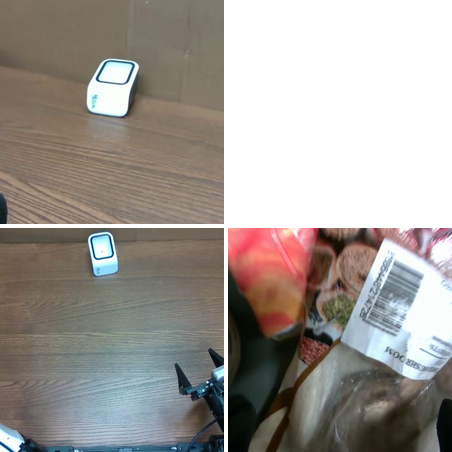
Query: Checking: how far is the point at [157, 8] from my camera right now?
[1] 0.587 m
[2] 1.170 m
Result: 1
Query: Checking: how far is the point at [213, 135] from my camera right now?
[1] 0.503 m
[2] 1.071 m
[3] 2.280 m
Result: 1
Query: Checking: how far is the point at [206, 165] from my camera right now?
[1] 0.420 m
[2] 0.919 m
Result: 1
